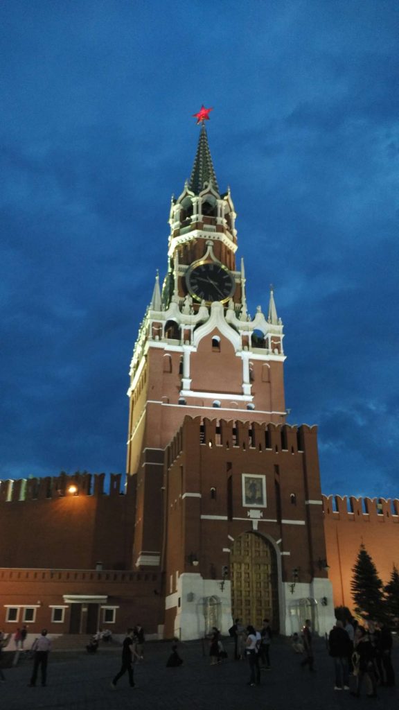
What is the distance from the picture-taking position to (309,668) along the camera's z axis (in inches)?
902

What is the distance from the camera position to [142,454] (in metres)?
52.2

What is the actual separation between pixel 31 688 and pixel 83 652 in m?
16.8

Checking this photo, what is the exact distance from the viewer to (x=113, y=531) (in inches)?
1993

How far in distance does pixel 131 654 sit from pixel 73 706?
3.09 m

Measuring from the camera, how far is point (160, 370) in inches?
2157

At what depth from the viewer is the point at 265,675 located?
22469 mm

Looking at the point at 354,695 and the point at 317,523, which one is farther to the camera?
the point at 317,523

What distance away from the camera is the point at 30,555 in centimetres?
4912

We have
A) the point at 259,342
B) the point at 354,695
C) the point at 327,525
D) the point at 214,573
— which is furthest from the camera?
the point at 259,342

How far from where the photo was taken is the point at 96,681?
22.0 metres

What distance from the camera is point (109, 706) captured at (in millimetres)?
16609

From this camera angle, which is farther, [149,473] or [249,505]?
[149,473]

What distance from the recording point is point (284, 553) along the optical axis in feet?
133

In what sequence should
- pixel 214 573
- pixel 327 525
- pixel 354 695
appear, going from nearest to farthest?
pixel 354 695
pixel 214 573
pixel 327 525

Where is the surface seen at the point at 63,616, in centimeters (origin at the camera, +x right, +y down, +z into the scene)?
(-824, 1578, 4188)

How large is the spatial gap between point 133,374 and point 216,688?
45161 mm

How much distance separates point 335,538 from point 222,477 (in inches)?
475

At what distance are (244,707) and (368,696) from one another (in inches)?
122

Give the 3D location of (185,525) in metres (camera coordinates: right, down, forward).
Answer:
(-0.81, 9.72, 39.56)

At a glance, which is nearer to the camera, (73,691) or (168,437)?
(73,691)

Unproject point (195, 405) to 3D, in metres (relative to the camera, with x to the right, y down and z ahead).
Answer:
(-0.30, 3.98, 54.16)

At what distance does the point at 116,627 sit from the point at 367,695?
27.7 meters
